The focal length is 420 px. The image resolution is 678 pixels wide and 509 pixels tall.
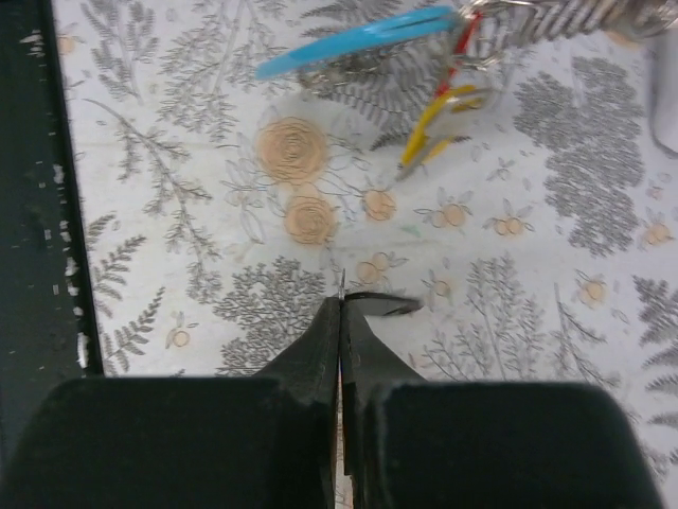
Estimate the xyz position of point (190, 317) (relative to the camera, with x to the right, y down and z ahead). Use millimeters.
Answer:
(-77, 29, 209)

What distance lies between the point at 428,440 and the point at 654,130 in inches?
12.34

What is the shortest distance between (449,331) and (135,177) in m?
0.187

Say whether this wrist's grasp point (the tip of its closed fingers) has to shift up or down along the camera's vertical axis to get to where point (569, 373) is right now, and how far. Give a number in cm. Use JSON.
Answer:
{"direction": "down", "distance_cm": 4.5}

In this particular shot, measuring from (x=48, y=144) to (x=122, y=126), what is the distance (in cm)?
3.8

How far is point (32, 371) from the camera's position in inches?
7.71

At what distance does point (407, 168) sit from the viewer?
23.6 centimetres

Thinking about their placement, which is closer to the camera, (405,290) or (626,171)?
(405,290)

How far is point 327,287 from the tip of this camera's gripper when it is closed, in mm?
71

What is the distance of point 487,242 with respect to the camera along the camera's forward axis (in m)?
0.235

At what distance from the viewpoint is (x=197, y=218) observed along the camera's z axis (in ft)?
0.714

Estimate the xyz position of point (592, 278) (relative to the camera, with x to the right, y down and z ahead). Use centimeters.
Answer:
(14.6, 1.1, 23.9)

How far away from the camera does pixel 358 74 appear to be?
0.796 feet

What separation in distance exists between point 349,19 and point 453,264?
0.159 m

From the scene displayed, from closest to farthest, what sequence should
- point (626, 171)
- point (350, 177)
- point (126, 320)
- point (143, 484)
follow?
point (143, 484)
point (126, 320)
point (350, 177)
point (626, 171)

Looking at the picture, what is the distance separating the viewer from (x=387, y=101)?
24.2 centimetres

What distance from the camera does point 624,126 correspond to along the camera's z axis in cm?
25.9

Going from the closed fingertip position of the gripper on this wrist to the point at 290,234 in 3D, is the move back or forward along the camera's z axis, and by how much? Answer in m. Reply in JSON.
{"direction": "forward", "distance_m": 0.073}

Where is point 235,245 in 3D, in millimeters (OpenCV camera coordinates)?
(-56, -7, 218)

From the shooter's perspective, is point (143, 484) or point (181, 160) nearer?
point (143, 484)

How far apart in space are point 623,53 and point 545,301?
6.94 inches

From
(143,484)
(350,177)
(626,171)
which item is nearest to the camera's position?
(143,484)

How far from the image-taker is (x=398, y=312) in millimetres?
222

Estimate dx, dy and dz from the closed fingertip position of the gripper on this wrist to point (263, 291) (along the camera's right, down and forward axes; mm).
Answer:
(-41, -2, 66)

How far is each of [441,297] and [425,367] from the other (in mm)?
38

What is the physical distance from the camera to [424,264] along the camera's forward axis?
22.8 cm
